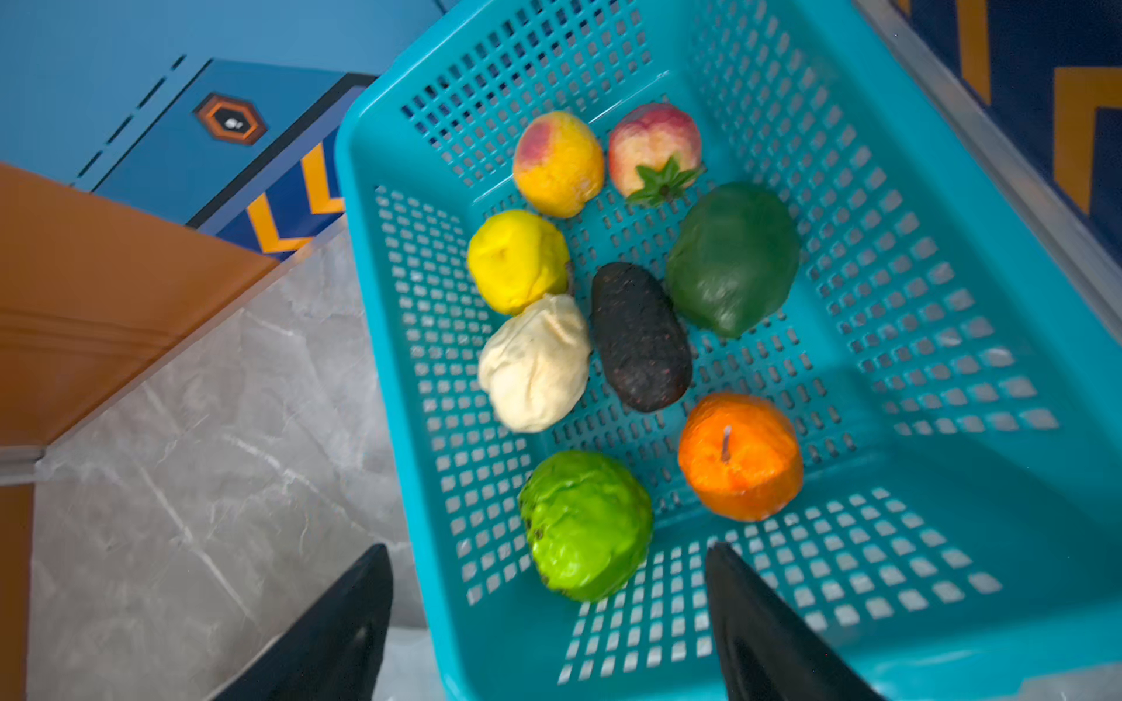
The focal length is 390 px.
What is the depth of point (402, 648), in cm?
31.3
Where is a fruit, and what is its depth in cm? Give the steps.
Location: (641, 337)
Edges: (612, 262), (665, 406)
Size in pixels = √((665 − 612)² + (406 − 262)²) = 153 px
Physical size ≈ 8.6 cm
Depth = focal length × physical size ÷ size in pixels = 390 × 8.6 ÷ 153 = 21.9 cm
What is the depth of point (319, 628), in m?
0.068
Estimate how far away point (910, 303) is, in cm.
16.4
